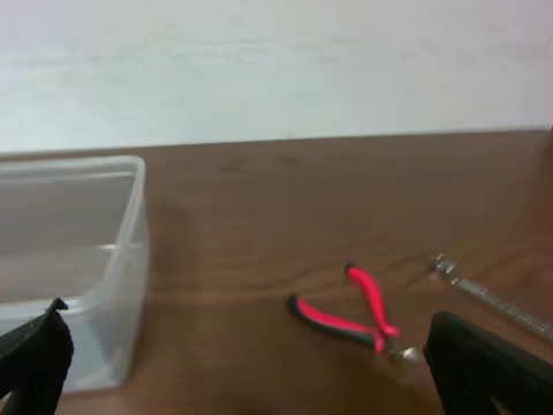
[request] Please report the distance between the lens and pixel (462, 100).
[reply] 24.6 inches.
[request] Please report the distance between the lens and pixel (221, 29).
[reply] 19.7 inches.
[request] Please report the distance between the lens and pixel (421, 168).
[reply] 21.2 inches.
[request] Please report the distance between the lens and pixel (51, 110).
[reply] 20.7 inches.
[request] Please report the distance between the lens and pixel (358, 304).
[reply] 12.8 inches.
